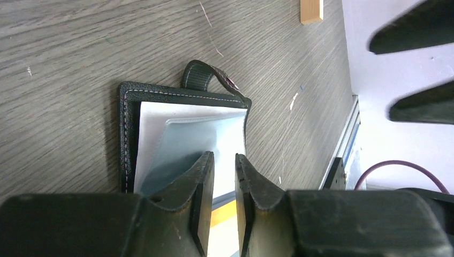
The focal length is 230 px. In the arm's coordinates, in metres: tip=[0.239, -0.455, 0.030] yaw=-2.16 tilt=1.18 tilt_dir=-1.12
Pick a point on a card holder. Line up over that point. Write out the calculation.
Card holder: pixel (169, 115)
Spot straight below the gripper: (208, 156)
Offset right in the picture ≈ -0.040 m
Offset up in the picture ≈ 0.024 m
Picture right, in the arm's axes = (cos(yaw), sin(yaw)) = (cos(-2.16), sin(-2.16)) = (-0.556, -0.831)
Picture up, in the arm's axes = (-sin(yaw), cos(yaw)) = (0.831, -0.556)
Move = offset right × picture right + offset up × picture up = -0.040 × (-0.556, -0.831) + 0.024 × (0.831, -0.556) = (0.042, 0.020) m
Target = tip + move = (0.239, -0.455) + (0.042, 0.020) = (0.281, -0.435) m
Distance to move = √(0.042² + 0.020²) = 0.047 m
Lined up before moving (within 0.02 m)? 0.047 ≥ 0.02, so no
